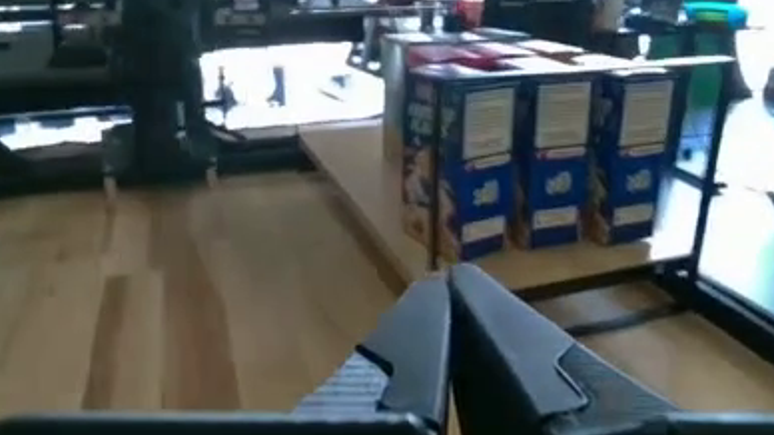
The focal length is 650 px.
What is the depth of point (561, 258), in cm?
43.9
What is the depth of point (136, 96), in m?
0.686
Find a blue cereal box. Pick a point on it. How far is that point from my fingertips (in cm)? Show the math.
Where the fingertips would meet: at (452, 287), depth ≈ 10.9 cm
Blue cereal box: at (631, 90), depth ≈ 41.9 cm
Forward = object depth − fingertip depth = 41.9 − 10.9 = 31.0 cm
Right of the fingertips ≈ 14.7 cm
Down from the fingertips ≈ -7.5 cm
Distance = √(forward² + right² + down²) = √(31.0² + 14.7² + (-7.5)²) = 35.1 cm
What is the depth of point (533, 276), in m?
0.418
